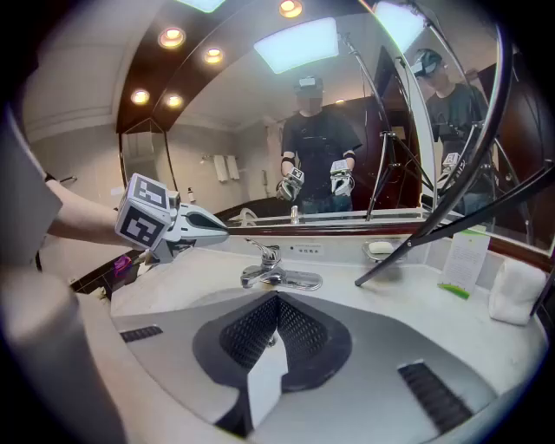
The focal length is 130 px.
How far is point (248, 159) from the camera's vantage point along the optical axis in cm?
195.2

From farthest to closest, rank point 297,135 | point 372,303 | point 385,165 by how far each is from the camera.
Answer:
point 297,135 → point 385,165 → point 372,303

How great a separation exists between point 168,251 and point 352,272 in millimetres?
425

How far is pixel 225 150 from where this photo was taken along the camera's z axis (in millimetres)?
1734

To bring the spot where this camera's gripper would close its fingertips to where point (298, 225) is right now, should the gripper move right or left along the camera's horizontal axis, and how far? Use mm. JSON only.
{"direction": "right", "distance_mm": 71}

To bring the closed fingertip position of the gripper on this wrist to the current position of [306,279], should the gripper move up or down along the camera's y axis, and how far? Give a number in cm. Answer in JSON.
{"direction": "down", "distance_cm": 10.3}

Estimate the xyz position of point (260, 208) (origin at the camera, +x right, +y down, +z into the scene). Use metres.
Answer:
(-0.300, -0.266, 2.189)

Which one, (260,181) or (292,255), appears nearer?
(292,255)

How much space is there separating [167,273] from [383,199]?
4.556 feet

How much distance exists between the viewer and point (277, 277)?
0.359 m

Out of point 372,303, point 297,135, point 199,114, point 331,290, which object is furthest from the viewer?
point 199,114

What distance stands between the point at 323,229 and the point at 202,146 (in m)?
1.869

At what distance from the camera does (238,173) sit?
6.316 ft

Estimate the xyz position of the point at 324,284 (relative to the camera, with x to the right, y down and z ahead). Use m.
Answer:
(0.122, 0.160, 0.318)

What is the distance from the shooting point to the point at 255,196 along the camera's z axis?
213.7 centimetres

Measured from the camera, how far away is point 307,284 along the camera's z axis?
330 millimetres

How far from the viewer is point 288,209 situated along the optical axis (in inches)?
82.19

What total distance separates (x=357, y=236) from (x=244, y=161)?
2106 millimetres

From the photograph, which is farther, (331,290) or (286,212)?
(286,212)

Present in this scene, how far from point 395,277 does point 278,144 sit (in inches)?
91.40

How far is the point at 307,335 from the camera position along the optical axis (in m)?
0.073

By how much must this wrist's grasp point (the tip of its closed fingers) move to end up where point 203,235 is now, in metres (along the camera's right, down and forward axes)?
(-0.124, -0.034, 0.104)

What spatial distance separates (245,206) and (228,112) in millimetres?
1451

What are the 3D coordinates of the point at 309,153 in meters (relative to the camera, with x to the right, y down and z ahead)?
(0.212, -0.486, 0.828)

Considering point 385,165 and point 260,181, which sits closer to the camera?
point 385,165

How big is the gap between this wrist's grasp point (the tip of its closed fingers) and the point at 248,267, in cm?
39.2

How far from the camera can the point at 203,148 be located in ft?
4.732
